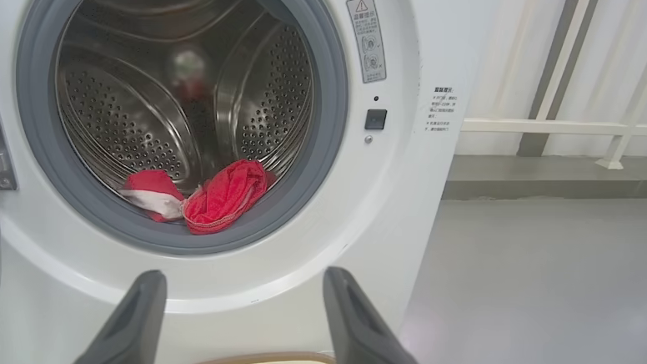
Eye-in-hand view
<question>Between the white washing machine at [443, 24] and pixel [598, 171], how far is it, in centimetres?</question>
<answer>150.7</answer>
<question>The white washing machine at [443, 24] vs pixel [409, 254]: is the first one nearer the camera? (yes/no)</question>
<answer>yes</answer>
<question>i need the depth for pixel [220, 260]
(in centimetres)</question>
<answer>48.0</answer>
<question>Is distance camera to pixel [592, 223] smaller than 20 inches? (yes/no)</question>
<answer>no</answer>
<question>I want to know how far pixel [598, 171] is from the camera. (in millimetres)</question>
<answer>1644</answer>
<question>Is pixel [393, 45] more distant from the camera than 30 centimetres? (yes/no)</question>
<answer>yes</answer>
